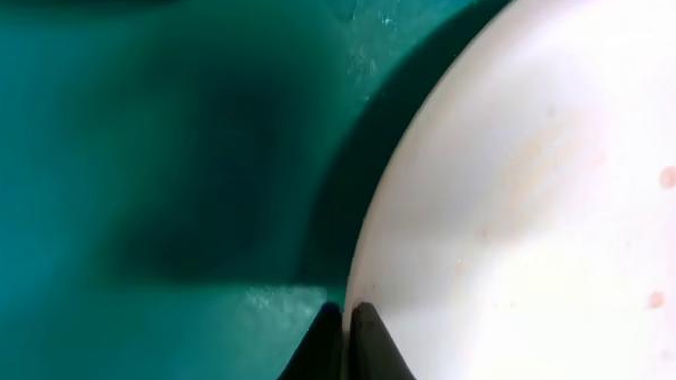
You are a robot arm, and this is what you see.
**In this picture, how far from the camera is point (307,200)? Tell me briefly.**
10.1 cm or so.

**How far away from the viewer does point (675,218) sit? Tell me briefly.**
11.7 cm, roughly.

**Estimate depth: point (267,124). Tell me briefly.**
The camera is 9.6 cm from point (267,124).

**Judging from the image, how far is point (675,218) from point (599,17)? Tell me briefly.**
roughly 7.1 cm

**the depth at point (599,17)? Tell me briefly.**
It's roughly 9.7 cm from the lens.

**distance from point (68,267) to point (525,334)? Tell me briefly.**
It's about 13.3 cm.

